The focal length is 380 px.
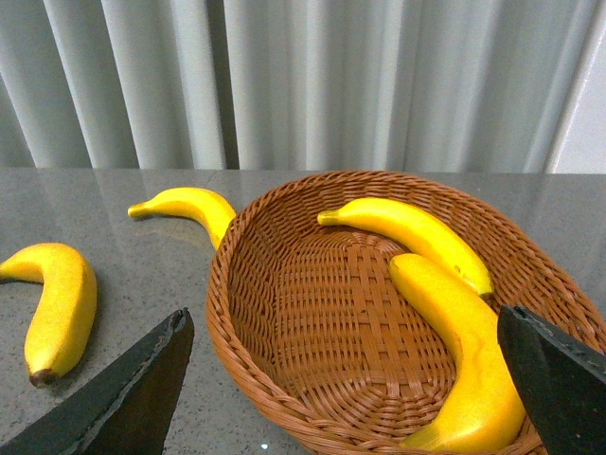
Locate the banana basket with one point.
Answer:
(241,323)

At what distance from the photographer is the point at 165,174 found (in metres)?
0.620

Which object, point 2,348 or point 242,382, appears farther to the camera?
point 2,348

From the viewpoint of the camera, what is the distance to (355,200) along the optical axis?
1.376 ft

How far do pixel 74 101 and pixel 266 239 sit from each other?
17.80 inches

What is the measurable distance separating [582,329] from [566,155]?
1.610 ft

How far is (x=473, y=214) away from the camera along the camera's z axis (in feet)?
1.215

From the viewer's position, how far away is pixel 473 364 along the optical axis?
228mm

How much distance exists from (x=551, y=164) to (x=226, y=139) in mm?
545

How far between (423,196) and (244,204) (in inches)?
9.51

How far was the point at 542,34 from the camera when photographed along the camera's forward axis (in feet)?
1.783

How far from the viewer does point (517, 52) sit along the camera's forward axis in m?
0.562

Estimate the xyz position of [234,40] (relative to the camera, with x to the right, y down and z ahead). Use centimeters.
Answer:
(-10.1, -27.9, 54.5)

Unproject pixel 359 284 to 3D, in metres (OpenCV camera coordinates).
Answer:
(0.052, 0.049, 0.350)

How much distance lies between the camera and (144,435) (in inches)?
2.93

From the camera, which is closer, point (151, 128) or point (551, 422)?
point (551, 422)

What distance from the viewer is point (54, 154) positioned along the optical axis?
652 mm

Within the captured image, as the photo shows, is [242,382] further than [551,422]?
Yes
